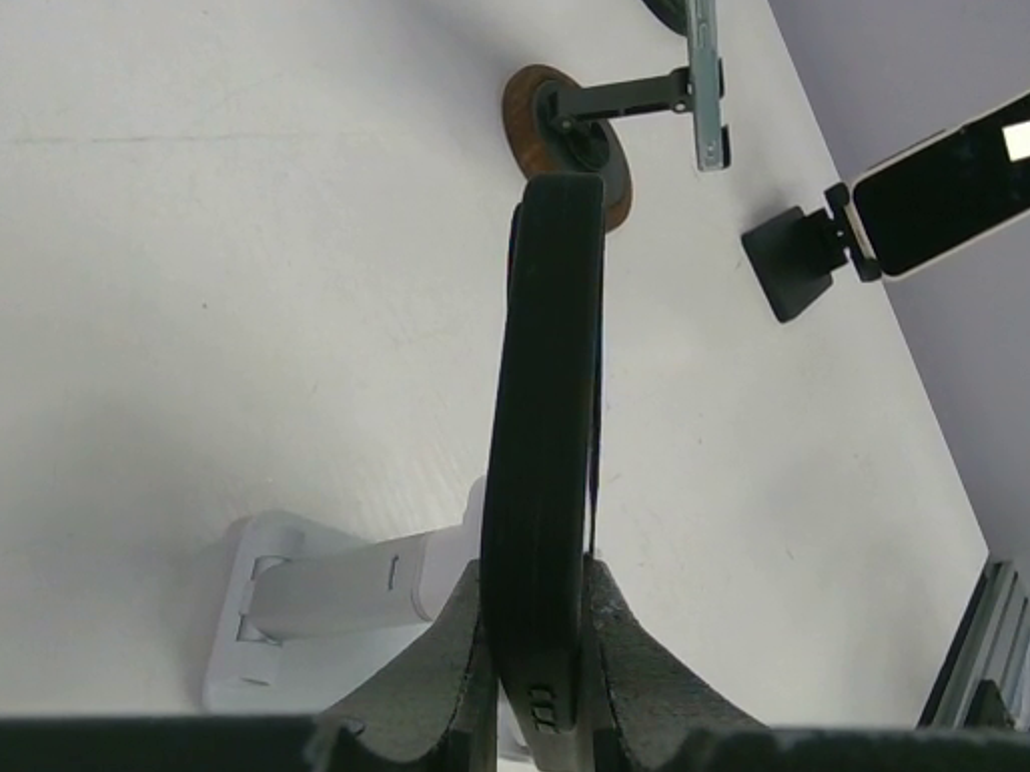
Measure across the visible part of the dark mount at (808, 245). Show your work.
Physical size ≈ 6.7 cm
Edge pixels: (791, 208), (827, 286)
Apparent size = √((827 - 791)² + (286 - 208)²) = 86 px
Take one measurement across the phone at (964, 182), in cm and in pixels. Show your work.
Physical size ≈ 7.2 cm
Edge pixels: (940, 135), (990, 231)
Apparent size = √((990 - 940)² + (231 - 135)²) = 108 px
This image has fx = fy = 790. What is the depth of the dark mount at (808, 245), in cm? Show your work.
Depth = focal length · physical size / apparent size = 790 · 6.7 / 86 = 61.5 cm
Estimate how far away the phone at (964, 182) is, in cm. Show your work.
Depth = focal length · physical size / apparent size = 790 · 7.2 / 108 = 52.7 cm
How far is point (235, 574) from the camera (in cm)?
23.2
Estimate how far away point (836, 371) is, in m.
0.612
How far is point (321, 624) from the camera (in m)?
0.208
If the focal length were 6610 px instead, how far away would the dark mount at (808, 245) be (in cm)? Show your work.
Depth = focal length · physical size / apparent size = 6610 · 6.7 / 86 = 515.0 cm
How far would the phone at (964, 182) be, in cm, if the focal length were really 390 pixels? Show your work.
Depth = focal length · physical size / apparent size = 390 · 7.2 / 108 = 26.0 cm
